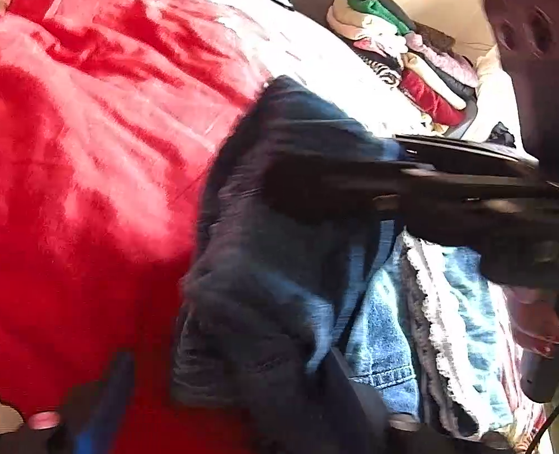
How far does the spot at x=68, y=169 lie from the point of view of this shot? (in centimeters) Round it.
13 cm
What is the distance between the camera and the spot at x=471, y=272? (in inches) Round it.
12 in
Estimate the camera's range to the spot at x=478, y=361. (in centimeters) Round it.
24 cm
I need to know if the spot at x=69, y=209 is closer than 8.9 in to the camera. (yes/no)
Yes
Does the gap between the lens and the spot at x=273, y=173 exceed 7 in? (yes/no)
No
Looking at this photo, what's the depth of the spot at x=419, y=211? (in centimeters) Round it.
9 cm
